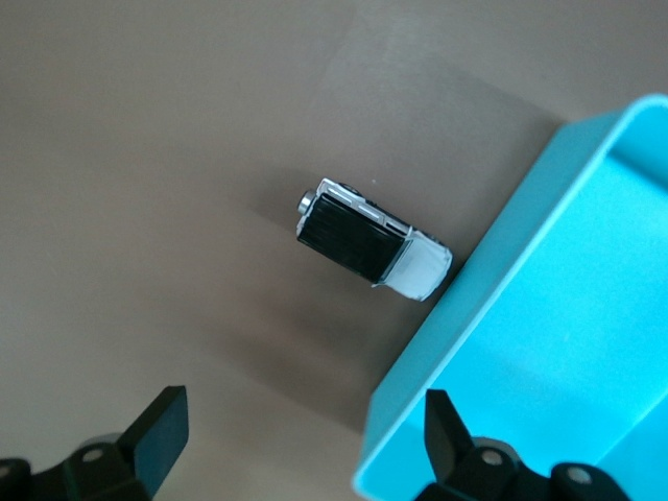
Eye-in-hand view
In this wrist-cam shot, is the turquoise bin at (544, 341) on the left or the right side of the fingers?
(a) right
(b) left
a
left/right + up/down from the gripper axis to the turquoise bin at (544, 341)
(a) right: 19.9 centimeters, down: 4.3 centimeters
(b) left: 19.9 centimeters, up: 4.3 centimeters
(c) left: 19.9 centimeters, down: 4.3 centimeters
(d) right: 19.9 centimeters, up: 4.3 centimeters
a
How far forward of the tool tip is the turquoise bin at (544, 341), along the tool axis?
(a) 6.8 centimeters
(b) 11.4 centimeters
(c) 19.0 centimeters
c
